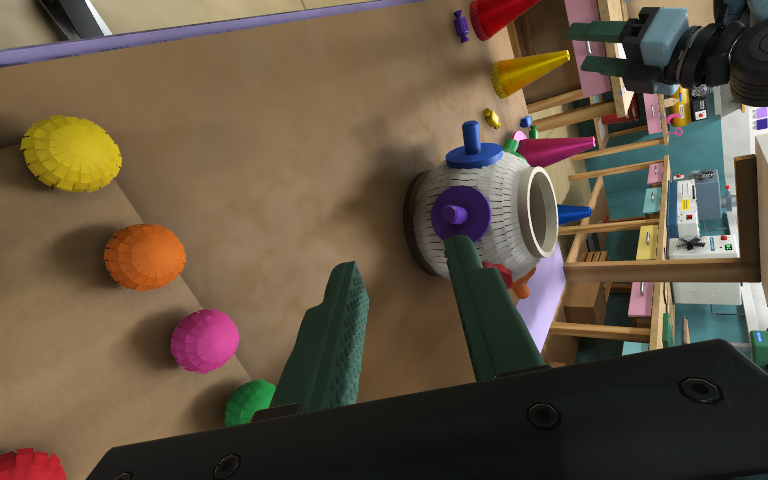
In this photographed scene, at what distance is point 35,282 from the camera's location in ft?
0.555

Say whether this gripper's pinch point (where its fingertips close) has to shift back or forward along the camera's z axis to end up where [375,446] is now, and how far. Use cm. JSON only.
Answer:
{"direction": "back", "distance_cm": 9.5}

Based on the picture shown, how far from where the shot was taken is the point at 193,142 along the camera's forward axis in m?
0.241

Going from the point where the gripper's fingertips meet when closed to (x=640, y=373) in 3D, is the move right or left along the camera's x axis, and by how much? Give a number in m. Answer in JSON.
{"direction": "right", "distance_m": 0.030}

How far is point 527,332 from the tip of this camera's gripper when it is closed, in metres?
0.070

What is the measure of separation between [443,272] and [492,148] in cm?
13.4

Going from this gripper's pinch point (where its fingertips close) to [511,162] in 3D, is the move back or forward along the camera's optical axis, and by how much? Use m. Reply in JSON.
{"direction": "forward", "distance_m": 0.206}

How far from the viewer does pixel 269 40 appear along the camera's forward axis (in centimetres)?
29.1

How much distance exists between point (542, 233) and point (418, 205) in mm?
141

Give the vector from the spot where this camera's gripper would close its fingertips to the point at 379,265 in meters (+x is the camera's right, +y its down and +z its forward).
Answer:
(-0.013, 0.013, 0.217)

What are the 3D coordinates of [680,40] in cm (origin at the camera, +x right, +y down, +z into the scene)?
(34.3, -23.1, 43.0)

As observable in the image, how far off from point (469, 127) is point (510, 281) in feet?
0.505

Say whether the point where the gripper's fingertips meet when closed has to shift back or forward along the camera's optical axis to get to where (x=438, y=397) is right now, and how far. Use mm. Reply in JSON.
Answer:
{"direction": "back", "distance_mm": 91}

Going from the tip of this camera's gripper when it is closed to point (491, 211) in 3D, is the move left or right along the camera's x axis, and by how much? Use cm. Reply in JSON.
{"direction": "right", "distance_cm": 8.9}

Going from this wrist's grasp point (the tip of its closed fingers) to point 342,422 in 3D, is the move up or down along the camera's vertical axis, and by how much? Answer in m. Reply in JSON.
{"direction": "down", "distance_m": 0.018}

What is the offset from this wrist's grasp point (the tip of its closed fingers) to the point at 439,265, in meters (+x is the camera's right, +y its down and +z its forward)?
(0.048, 0.014, 0.229)

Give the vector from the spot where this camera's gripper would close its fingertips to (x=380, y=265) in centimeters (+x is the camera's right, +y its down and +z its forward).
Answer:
(-1.2, 1.3, 21.8)

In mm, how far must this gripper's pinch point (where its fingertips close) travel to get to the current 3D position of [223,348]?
114

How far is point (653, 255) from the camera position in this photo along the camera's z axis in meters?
2.294

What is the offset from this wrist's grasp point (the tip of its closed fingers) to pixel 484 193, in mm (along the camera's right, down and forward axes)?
(83, -55, 188)
